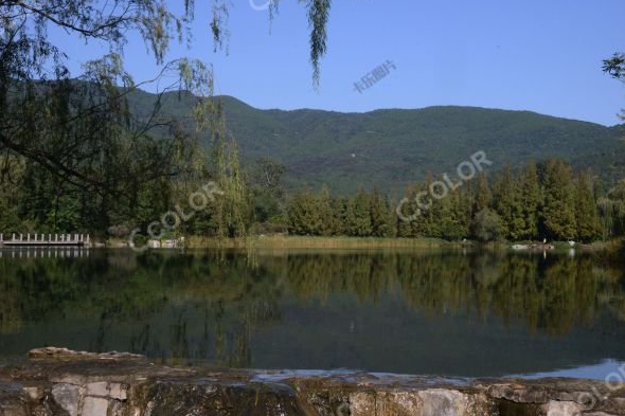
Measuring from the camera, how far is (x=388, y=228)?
76.5 meters

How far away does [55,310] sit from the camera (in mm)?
17040

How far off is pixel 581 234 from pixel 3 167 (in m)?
68.6

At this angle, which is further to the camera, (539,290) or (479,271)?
(479,271)

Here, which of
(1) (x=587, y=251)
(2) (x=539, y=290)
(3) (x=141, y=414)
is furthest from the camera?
(1) (x=587, y=251)

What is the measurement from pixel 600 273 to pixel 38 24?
28.7 meters

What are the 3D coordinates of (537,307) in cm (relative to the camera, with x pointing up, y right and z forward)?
(-277, 627, 1896)

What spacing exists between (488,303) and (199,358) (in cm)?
1118

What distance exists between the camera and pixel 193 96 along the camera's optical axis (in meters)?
10.3

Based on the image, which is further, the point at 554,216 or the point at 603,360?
the point at 554,216

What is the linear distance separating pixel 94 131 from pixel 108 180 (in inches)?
28.5

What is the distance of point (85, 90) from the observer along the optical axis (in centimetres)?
1011

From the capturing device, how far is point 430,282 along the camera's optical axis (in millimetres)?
27241

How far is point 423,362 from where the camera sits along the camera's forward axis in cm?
1162

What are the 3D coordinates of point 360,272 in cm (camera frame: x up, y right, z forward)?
(-304, 228, 3236)

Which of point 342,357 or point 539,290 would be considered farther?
point 539,290

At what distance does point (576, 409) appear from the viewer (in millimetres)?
7286

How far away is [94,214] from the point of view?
35.0 feet

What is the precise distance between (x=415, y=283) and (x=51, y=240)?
3989 centimetres

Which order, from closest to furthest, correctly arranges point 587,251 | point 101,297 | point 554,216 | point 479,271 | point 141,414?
point 141,414
point 101,297
point 479,271
point 587,251
point 554,216

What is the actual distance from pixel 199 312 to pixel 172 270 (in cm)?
1425

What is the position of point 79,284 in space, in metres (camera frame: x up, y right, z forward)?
(-2.58, -7.86, 23.66)

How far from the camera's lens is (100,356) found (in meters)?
9.19
